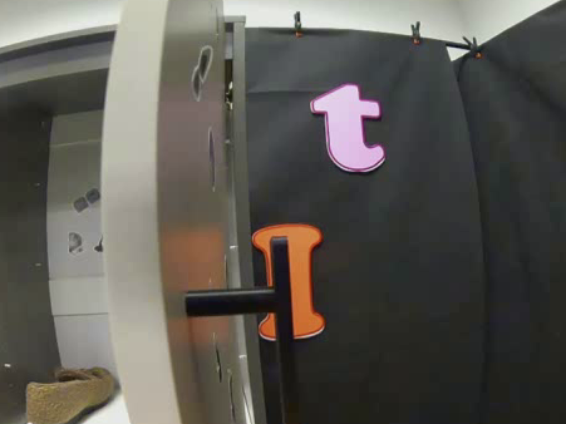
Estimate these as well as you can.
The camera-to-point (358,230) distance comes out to 96.4 centimetres.
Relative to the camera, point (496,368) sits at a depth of 90.3 centimetres.
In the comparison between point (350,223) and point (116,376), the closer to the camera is point (116,376).
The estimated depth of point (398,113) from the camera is 102.3 centimetres.
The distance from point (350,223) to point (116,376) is 64.1 centimetres.
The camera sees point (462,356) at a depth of 92.4 centimetres.
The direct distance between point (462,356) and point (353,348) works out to 30.1 centimetres.
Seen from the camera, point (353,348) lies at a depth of 91.8 centimetres.
